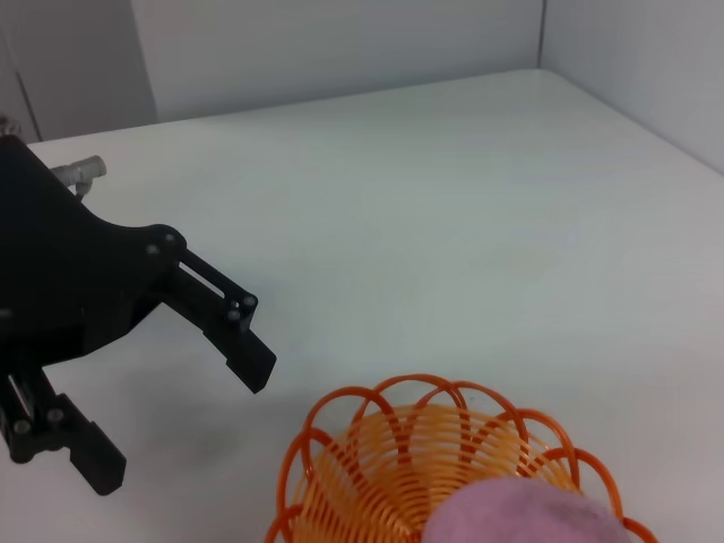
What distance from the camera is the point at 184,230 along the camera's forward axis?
1.644ft

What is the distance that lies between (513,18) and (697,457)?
54.8 centimetres

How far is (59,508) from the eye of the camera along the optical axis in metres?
0.302

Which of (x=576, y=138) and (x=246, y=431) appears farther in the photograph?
(x=576, y=138)

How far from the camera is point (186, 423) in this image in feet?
1.117

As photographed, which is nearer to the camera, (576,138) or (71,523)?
(71,523)

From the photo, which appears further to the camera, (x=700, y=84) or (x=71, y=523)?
(x=700, y=84)

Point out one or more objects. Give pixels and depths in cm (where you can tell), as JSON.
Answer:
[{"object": "peach", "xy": [532, 515]}, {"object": "basket", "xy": [407, 447], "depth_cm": 28.9}]

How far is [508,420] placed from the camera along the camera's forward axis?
286 mm

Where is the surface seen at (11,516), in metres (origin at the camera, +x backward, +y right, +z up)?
(-0.299, -0.155, -0.106)

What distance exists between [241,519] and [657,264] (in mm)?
296

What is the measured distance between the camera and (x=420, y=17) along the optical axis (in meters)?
0.700

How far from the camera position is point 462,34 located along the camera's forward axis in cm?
72.2

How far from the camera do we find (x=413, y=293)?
1.384 ft

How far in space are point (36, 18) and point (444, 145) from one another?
483mm

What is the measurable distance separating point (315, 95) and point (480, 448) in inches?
20.13

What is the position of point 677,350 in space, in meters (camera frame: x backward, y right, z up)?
(-0.367, 0.163, -0.041)

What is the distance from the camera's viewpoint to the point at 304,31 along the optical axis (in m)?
0.675
